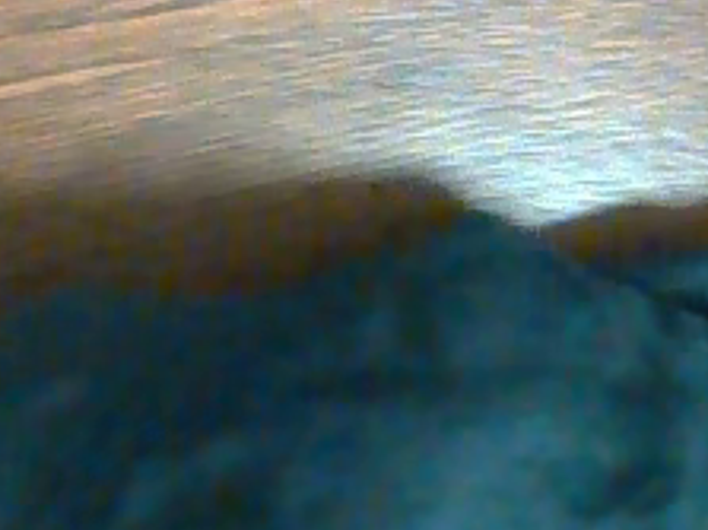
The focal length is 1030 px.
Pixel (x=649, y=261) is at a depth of 19.2cm.
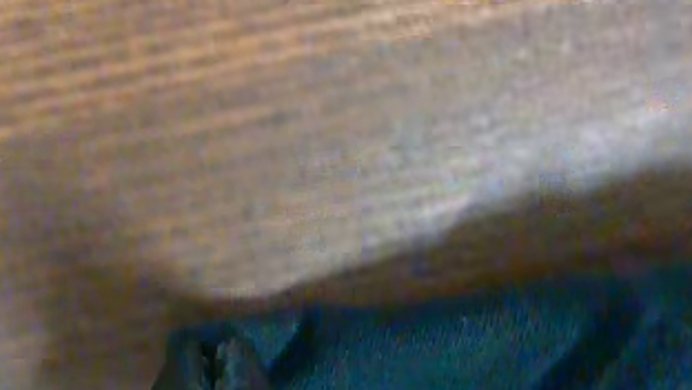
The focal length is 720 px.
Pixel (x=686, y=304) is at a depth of 11.4cm.
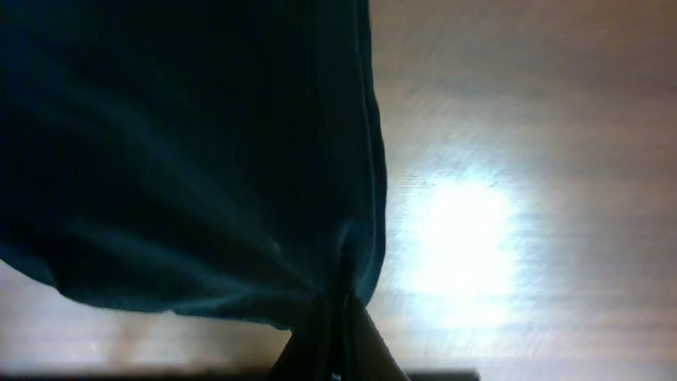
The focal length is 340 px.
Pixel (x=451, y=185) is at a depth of 29.4cm.
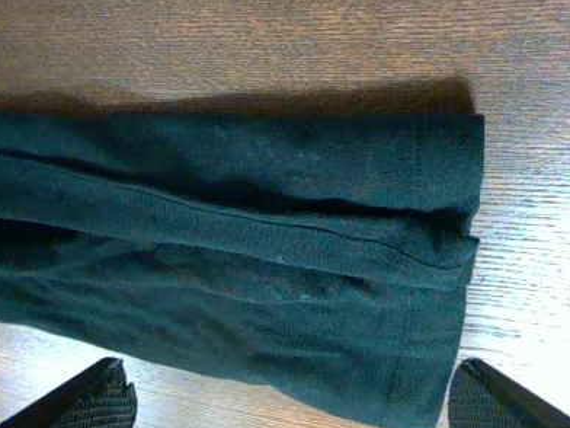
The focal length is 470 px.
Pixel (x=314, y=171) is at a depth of 16.9cm.
